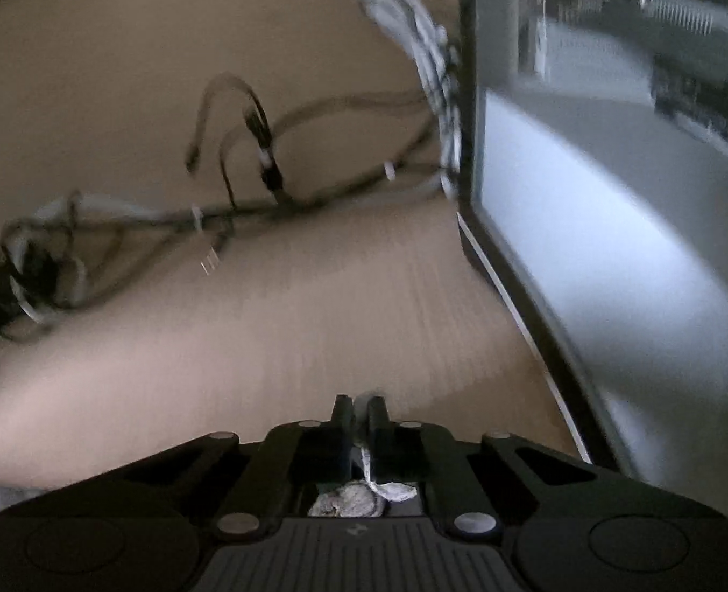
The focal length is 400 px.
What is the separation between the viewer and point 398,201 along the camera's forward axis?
0.347 metres

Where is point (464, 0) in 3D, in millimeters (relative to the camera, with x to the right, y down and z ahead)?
(67, -197, 208)

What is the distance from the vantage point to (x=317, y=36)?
254 millimetres

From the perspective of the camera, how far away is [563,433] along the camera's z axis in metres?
0.176

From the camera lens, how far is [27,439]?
188mm

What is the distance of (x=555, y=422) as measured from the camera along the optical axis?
0.181m

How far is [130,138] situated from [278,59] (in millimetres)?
135

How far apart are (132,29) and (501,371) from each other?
1.137ft

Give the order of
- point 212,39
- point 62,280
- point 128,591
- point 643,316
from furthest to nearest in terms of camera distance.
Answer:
point 62,280, point 212,39, point 643,316, point 128,591

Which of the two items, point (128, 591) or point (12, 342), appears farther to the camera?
point (12, 342)

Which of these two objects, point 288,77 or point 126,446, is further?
point 288,77

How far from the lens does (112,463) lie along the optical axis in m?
0.179

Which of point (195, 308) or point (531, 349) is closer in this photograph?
point (531, 349)

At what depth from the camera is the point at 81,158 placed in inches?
10.44

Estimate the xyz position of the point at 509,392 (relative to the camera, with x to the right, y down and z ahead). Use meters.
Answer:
(0.077, 0.050, 0.198)

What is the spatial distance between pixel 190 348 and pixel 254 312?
0.049m

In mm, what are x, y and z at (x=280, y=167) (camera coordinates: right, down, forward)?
(-68, -106, 313)

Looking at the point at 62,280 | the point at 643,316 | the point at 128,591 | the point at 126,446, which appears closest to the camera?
the point at 128,591

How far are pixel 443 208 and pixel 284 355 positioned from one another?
18.9 cm

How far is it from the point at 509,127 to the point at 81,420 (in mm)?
322

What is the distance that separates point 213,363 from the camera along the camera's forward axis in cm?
22.9

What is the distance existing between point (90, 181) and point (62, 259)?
0.071 metres

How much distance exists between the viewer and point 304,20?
0.244 m
